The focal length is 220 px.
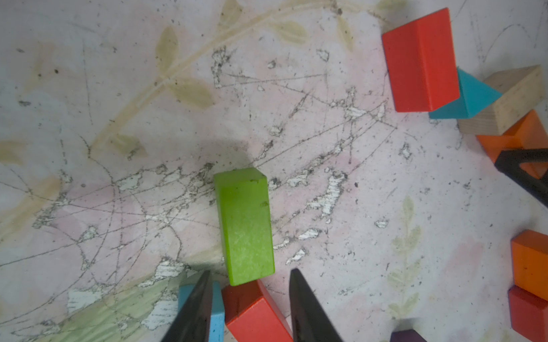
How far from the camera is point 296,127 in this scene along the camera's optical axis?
0.548ft

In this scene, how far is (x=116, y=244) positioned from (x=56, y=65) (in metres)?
0.10

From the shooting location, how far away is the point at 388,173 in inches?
8.14

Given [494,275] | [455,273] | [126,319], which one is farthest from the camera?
[494,275]

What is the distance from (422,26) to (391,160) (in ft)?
0.31

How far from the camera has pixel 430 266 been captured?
24.9 centimetres

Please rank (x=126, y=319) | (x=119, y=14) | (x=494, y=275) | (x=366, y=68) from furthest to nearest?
(x=494, y=275)
(x=366, y=68)
(x=126, y=319)
(x=119, y=14)

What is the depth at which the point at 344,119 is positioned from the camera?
0.592ft

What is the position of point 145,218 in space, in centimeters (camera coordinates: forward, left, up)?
(14.0, 8.4, -2.9)

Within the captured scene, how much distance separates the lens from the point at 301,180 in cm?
17.7

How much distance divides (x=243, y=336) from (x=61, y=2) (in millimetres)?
210

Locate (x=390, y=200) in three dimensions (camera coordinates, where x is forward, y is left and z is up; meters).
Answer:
(0.213, -0.102, -0.024)

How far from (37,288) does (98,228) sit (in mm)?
47

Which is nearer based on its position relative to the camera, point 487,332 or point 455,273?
point 455,273

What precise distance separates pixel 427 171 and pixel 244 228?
18.5 cm

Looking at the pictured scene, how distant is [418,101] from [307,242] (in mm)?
131

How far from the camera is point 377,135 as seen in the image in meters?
0.20

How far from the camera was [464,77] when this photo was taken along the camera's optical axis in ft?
0.58

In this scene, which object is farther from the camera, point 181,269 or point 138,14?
point 181,269

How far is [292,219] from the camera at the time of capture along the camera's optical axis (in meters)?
0.18

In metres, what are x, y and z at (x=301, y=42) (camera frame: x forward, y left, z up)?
(0.156, -0.018, 0.085)

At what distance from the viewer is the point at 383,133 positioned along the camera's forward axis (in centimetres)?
19.6

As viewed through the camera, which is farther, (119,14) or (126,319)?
(126,319)
